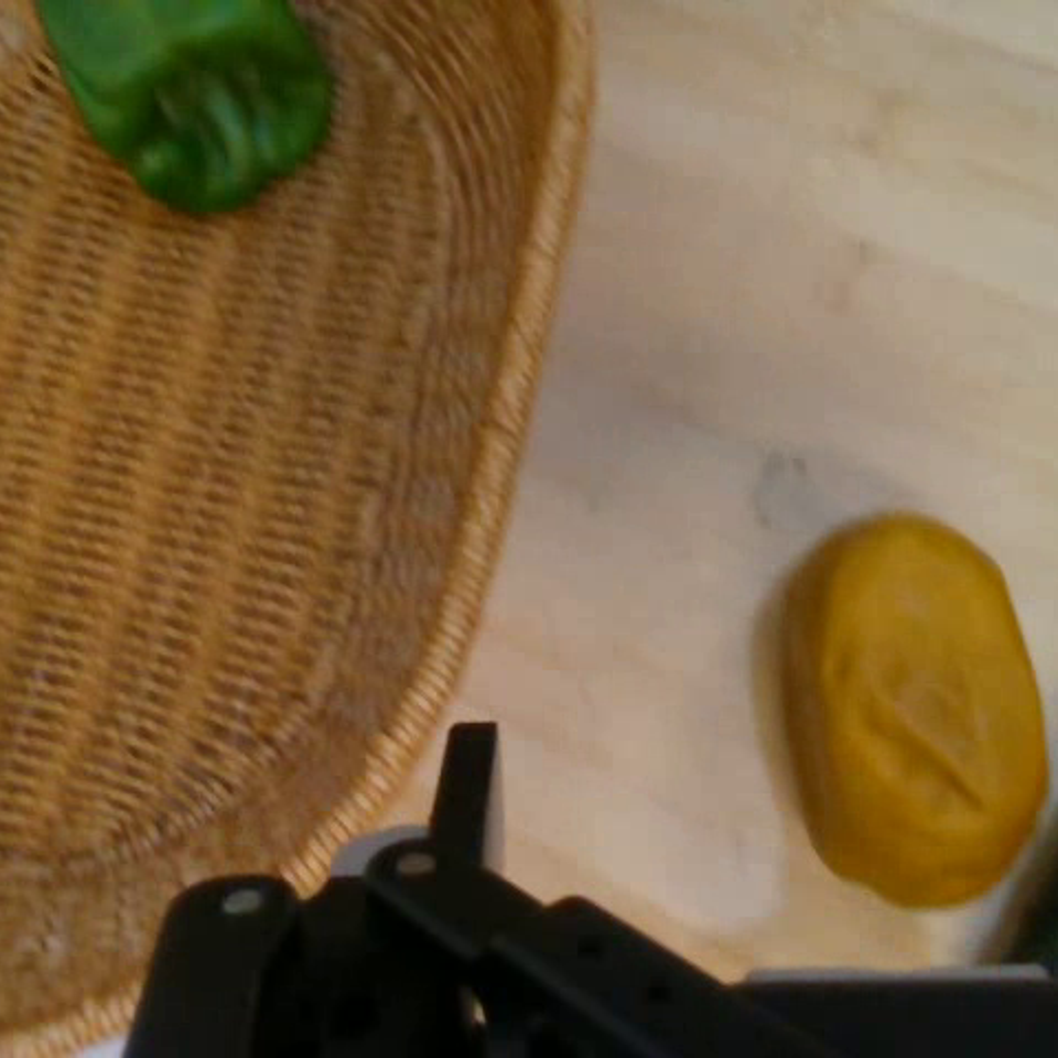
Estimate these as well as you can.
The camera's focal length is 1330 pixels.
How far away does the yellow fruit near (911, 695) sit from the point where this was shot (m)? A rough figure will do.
Approx. 0.29 m
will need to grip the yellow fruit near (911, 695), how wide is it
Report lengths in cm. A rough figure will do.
Approx. 6 cm
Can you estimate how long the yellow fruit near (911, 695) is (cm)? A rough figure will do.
Approx. 8 cm
